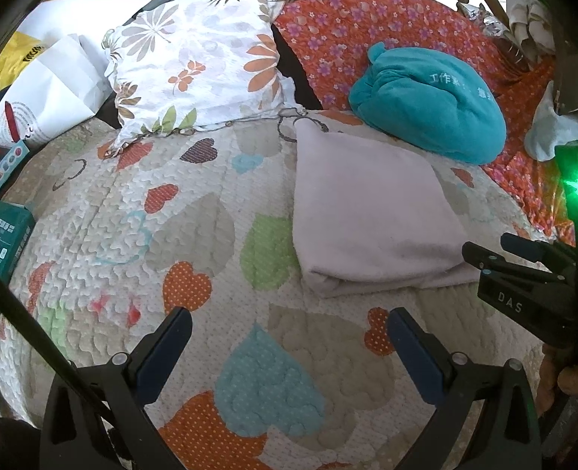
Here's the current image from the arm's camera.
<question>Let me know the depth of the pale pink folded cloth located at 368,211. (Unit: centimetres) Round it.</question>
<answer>21 centimetres</answer>
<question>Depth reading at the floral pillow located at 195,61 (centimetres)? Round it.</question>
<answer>33 centimetres</answer>
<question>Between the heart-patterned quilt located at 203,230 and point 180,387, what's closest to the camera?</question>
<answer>point 180,387</answer>
